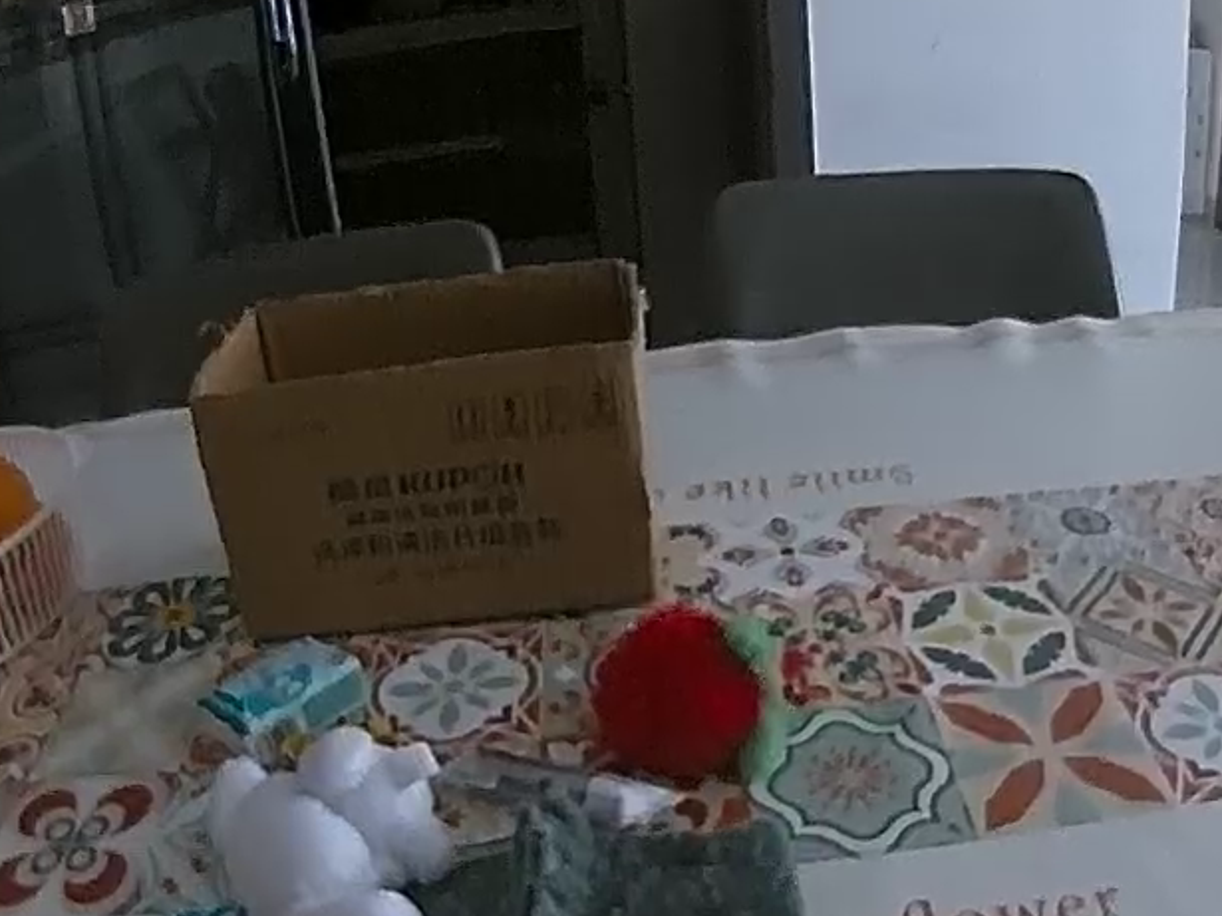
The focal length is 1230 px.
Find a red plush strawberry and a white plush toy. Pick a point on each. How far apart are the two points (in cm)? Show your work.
Red plush strawberry: pixel (684, 692), depth: about 51.8 cm
White plush toy: pixel (330, 841), depth: about 44.1 cm
Difference across the image: about 14.2 cm
Depth difference = 51.8 - 44.1 = 7.7 cm
Straight-line distance = sqrt(difference across the image^2 + depth difference^2) = sqrt(14.2^2 + 7.7^2) = 16.2 cm
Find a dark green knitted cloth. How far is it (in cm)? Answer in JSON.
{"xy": [634, 911], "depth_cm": 45.2}
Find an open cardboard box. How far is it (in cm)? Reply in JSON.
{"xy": [430, 463], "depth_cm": 59.0}
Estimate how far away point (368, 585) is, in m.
0.626
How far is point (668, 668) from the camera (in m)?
0.521
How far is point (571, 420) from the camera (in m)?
0.585
